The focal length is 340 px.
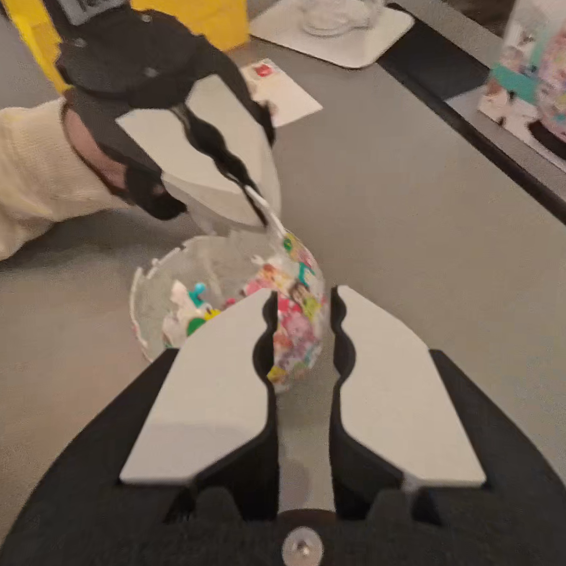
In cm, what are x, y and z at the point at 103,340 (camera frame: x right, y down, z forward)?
(-16.3, 5.5, 31.7)

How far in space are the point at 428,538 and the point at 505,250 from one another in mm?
342

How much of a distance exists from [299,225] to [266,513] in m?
0.26

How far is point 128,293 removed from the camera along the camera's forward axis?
0.34 m

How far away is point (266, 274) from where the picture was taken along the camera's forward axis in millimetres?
182

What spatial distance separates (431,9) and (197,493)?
0.74 metres

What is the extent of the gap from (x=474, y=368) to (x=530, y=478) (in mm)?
236

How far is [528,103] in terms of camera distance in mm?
369

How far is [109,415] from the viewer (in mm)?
74

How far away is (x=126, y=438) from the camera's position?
2.70 inches

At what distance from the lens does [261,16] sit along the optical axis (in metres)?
0.60

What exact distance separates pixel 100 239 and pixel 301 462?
31.1cm

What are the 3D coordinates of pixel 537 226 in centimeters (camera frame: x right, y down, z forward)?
(25.6, -5.5, 32.7)

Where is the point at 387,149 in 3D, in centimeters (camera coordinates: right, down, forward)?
(12.6, -15.5, 41.1)

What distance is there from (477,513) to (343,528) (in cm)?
2.4

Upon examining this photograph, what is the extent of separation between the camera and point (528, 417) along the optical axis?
235 mm

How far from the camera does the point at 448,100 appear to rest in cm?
44.7

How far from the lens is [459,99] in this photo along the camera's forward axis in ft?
1.46
